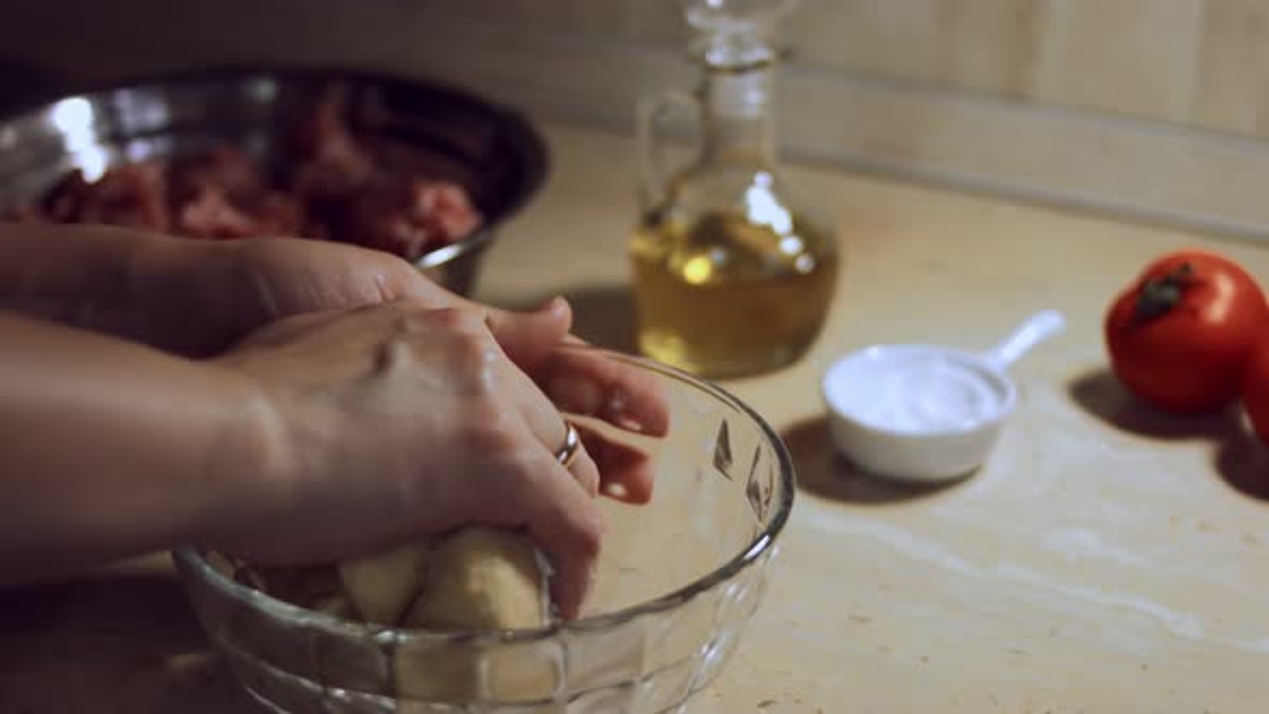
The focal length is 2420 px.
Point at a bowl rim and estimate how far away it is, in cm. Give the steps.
Location: (560, 626)
Edge pixels: (198, 579), (792, 493)
Span in the image = √((792 − 198)² + (579 − 493)²) = 600 px
Real span ≈ 20.2 cm
Distance from the camera = focal length × real span / span in the image = 2420 × 20.2 / 600 = 81.5 cm
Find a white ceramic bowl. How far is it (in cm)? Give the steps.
Location: (928, 403)
Edge pixels: (833, 437), (1065, 325)
Span in the image = √((1065 − 833)² + (437 − 325)²) = 258 px
Real span ≈ 11.2 cm
Distance from the camera = focal length × real span / span in the image = 2420 × 11.2 / 258 = 105.1 cm
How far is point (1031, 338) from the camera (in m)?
1.160
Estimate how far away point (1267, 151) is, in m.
1.257
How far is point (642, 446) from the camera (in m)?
0.945
